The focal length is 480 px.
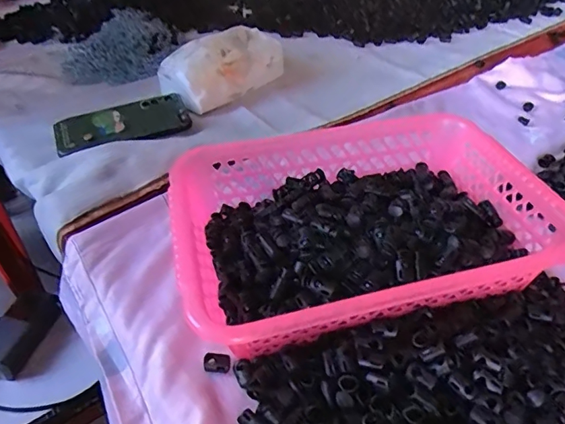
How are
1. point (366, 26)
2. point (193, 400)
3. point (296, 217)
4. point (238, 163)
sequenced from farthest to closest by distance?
point (366, 26)
point (238, 163)
point (296, 217)
point (193, 400)

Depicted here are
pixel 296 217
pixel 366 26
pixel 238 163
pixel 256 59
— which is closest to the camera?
pixel 296 217

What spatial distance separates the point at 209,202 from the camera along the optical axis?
1.509ft

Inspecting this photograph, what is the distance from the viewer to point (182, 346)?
1.224 feet

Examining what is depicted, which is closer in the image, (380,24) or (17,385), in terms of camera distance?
(17,385)

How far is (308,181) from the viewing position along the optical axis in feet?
1.551

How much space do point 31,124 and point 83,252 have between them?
0.892ft

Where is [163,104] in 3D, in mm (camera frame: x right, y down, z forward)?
(-156, -141, 627)

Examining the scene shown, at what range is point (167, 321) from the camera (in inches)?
15.33

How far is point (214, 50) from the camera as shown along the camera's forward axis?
2.070 feet

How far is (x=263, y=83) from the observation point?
2.238ft

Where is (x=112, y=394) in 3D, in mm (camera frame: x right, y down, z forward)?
(-130, 140, 371)

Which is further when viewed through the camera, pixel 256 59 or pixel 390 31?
pixel 390 31

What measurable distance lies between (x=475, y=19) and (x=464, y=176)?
523 mm

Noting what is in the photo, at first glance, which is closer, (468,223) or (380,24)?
(468,223)

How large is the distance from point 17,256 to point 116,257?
60.5 cm

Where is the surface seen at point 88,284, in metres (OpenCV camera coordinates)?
(-0.172, 0.064, 0.428)

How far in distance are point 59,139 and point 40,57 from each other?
298 millimetres

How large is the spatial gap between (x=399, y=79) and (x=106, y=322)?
1.679ft

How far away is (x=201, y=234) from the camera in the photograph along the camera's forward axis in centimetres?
41.2

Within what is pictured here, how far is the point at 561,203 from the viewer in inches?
15.23

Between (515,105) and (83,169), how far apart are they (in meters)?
0.556

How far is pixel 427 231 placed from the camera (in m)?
0.394
